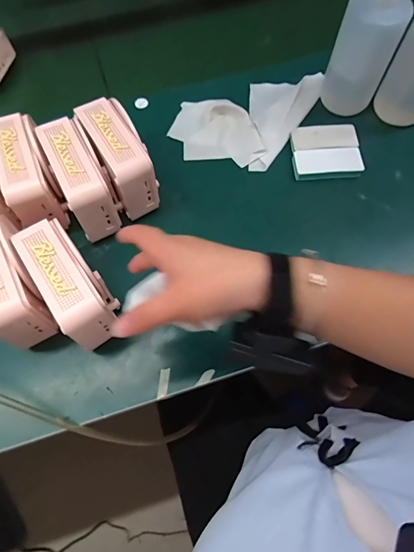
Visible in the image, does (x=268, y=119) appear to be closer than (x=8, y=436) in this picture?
No

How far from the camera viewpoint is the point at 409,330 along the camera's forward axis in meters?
0.287

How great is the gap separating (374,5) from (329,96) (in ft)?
0.414

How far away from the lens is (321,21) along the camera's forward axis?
56.2cm

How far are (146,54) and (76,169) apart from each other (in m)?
0.354

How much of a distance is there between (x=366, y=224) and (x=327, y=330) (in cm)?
25.6

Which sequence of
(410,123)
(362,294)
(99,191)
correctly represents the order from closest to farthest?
(362,294) → (99,191) → (410,123)

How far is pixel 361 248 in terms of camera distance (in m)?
0.490

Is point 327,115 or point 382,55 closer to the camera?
point 382,55

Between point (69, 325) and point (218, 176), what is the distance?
29.2 centimetres

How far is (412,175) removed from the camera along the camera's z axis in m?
0.503

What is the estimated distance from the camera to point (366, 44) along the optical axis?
0.466 m

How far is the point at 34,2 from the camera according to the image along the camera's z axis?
27.61 inches

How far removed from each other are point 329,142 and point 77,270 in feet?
1.249

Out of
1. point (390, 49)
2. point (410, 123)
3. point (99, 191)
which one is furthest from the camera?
point (410, 123)

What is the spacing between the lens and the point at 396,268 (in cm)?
48.1

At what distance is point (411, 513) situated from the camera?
225 millimetres

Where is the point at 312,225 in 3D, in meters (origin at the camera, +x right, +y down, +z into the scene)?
(0.143, -0.069, 0.502)

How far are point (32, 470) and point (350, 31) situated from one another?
773 mm

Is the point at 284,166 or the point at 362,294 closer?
the point at 362,294

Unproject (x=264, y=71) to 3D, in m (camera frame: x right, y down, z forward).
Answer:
(0.092, -0.324, 0.587)

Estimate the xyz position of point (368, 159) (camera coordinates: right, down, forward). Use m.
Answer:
(0.220, -0.158, 0.503)

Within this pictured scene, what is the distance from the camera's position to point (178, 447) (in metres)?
0.598
